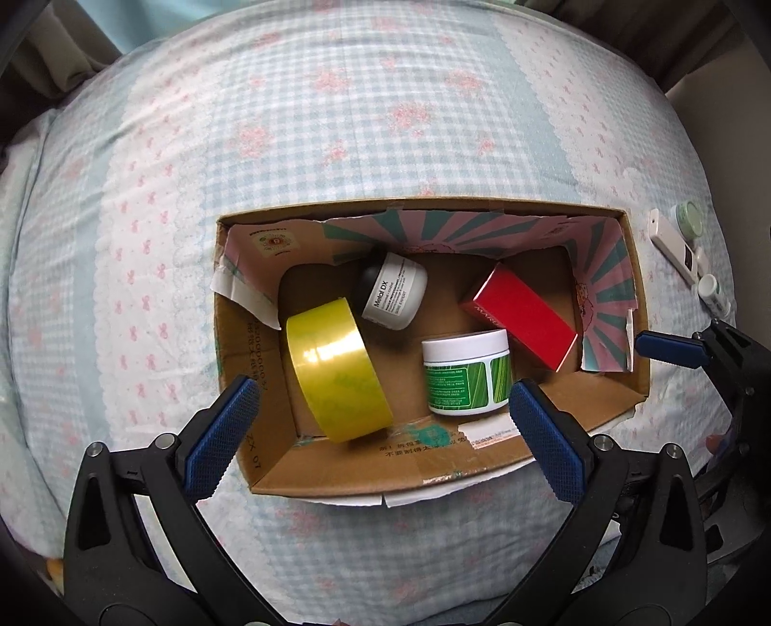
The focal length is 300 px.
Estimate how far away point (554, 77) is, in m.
0.330
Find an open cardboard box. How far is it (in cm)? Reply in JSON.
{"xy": [482, 462], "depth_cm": 16.1}
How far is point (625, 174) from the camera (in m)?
0.319
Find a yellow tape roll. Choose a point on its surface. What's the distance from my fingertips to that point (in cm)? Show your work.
Where the fingertips would meet: pixel (385, 374), depth ≈ 13.1 cm
Yellow tape roll: pixel (337, 371), depth ≈ 16.8 cm
Forward = object depth − fingertip depth = 16.8 − 13.1 = 3.7 cm
Right of the fingertips ≈ -2.8 cm
Down from the fingertips ≈ 0.8 cm
Distance = √(forward² + right² + down²) = √(3.7² + (-2.8)² + 0.8²) = 4.7 cm
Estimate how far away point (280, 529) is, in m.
0.220
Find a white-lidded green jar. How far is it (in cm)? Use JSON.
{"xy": [467, 373], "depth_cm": 21.1}
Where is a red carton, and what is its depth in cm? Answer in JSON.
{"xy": [520, 315], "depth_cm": 23.1}
